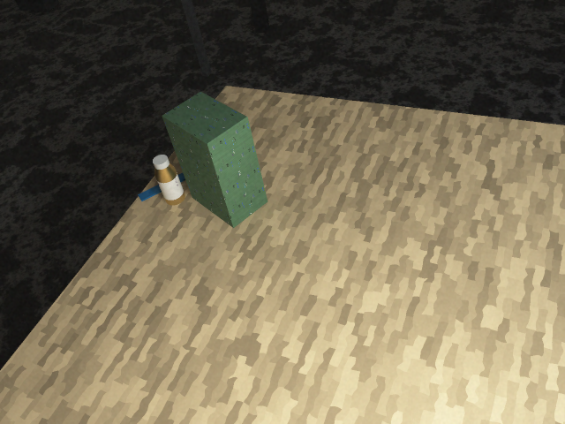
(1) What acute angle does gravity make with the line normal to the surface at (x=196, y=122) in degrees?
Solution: approximately 0°
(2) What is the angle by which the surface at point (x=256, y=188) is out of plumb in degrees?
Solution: approximately 0°
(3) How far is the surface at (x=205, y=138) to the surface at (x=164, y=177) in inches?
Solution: approximately 7.6 in
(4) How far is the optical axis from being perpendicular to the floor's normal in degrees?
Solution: approximately 45°
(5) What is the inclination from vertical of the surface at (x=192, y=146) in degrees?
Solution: approximately 0°
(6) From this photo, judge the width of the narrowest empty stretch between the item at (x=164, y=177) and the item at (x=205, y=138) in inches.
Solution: approximately 0.6 in
